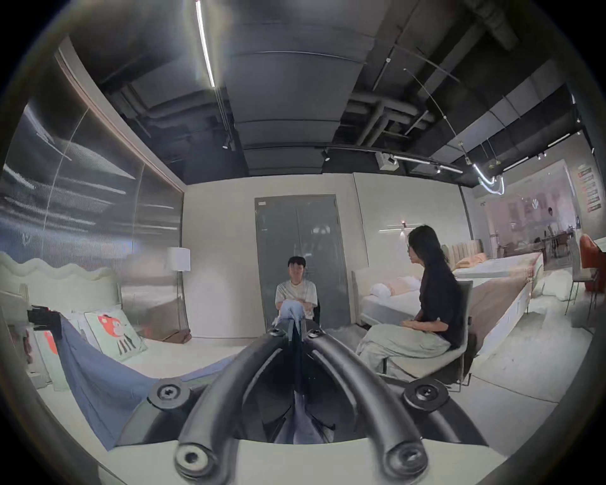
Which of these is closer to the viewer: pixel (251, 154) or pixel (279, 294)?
pixel (279, 294)
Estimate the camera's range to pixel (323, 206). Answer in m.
3.10 m
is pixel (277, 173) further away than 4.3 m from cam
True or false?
false
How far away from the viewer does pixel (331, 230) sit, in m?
3.05 m
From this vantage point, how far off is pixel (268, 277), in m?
2.81 m
